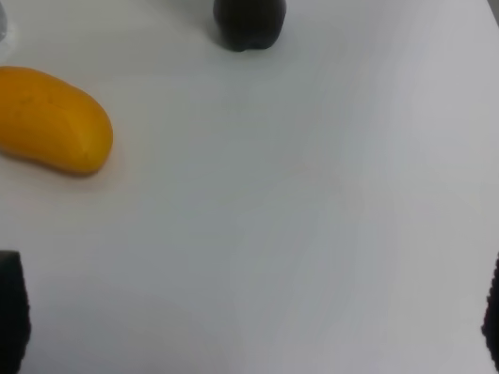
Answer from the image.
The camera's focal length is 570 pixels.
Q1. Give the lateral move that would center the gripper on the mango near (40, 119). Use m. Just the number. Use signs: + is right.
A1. -0.140

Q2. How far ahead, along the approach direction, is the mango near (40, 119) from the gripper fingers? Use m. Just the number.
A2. 0.282

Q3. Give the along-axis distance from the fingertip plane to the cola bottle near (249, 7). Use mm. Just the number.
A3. 375

